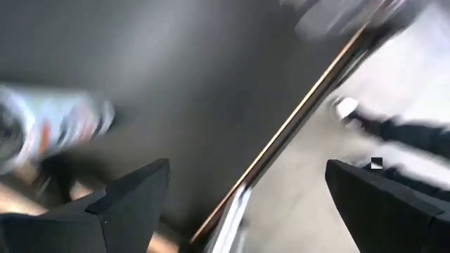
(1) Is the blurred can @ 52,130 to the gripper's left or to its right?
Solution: left
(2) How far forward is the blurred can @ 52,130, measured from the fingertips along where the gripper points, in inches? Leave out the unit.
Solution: 3
